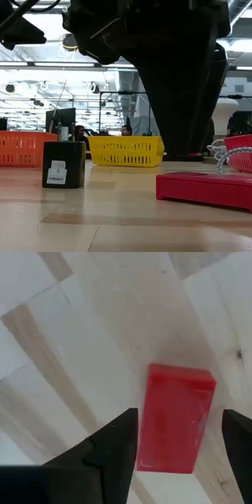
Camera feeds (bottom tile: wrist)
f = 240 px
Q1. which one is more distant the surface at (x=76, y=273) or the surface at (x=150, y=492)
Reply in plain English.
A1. Looks like the surface at (x=150, y=492).

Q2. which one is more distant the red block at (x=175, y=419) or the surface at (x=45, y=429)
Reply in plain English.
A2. Looks like the surface at (x=45, y=429).

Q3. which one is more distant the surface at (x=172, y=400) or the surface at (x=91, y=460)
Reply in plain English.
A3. Looks like the surface at (x=172, y=400).

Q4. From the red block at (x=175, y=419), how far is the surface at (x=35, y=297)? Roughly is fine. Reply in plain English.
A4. Approximately 9 cm.

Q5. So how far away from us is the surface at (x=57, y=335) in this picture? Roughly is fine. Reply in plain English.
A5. Approximately 13 cm.

